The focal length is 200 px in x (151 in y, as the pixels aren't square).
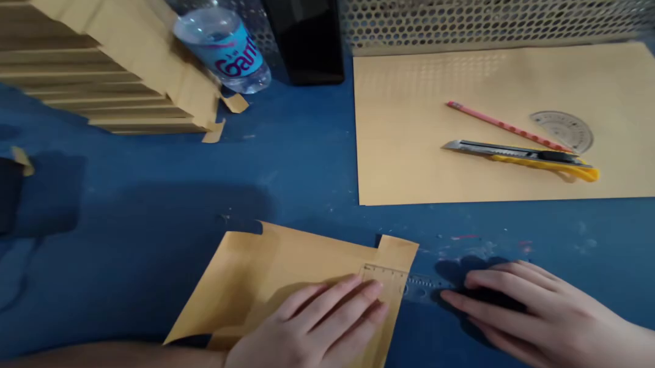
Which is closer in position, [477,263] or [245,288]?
[477,263]

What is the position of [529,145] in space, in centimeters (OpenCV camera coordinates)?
(25.1, -6.4, 21.2)

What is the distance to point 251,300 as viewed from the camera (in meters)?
0.215

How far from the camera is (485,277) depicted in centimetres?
14.8

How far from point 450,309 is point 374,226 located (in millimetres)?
131

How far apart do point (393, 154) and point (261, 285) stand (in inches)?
9.85

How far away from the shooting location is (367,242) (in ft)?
0.691

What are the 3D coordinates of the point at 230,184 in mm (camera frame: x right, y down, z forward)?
(-121, 1, 274)

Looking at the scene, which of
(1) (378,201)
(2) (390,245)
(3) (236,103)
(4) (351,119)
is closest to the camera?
(2) (390,245)

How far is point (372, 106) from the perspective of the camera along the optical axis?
0.273 metres

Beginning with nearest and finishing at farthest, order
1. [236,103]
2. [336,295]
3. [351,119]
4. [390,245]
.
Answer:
[336,295]
[390,245]
[351,119]
[236,103]

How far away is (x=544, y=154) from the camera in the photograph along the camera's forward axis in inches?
7.63

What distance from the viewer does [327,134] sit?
268 millimetres

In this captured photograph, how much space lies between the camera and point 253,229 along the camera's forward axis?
241 millimetres

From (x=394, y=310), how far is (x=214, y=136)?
35.5cm

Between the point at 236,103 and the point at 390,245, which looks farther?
the point at 236,103

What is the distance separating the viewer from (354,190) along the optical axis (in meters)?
0.235

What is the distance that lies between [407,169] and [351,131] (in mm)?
102

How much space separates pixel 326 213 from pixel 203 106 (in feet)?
0.810

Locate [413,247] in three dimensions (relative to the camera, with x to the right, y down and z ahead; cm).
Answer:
(9.1, 8.9, 19.1)

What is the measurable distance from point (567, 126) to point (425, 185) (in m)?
0.219

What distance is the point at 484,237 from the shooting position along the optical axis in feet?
0.620

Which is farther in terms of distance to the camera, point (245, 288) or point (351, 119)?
point (351, 119)
